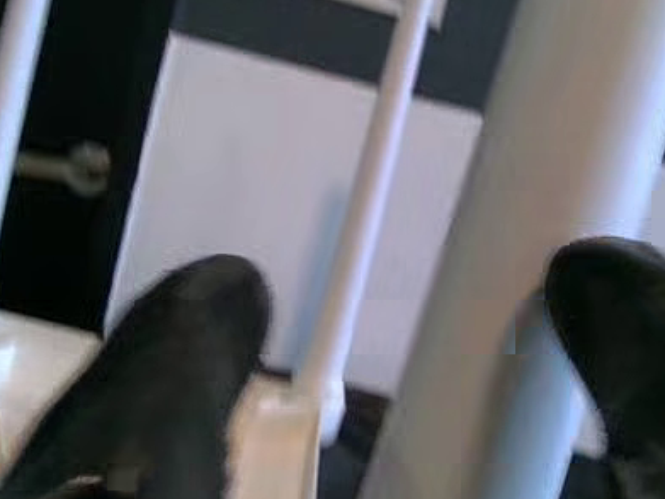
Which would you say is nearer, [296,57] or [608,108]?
[608,108]

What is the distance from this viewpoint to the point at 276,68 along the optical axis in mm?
731

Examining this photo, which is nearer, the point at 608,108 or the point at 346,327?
the point at 608,108

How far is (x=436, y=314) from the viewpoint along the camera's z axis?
10.9cm

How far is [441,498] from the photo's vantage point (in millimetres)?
104

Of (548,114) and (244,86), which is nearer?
(548,114)

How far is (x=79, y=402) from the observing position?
0.07 meters

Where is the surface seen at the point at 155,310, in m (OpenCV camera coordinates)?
(-0.021, 0.007, 0.082)

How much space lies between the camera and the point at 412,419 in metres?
0.11

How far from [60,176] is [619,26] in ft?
2.48

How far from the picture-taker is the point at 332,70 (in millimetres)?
726

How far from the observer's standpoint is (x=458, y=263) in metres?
0.11

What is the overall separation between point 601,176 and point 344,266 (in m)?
0.48

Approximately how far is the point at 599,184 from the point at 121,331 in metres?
0.07

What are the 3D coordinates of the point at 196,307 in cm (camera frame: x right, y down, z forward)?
(-1.6, 0.7, 8.3)

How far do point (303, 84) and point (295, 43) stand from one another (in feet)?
0.14

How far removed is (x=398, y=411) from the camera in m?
0.11

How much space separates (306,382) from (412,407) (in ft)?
1.57

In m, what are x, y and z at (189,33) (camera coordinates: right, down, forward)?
(-0.153, -0.231, 0.729)

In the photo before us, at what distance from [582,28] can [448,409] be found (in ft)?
0.20

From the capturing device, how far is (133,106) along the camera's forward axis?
74.8cm
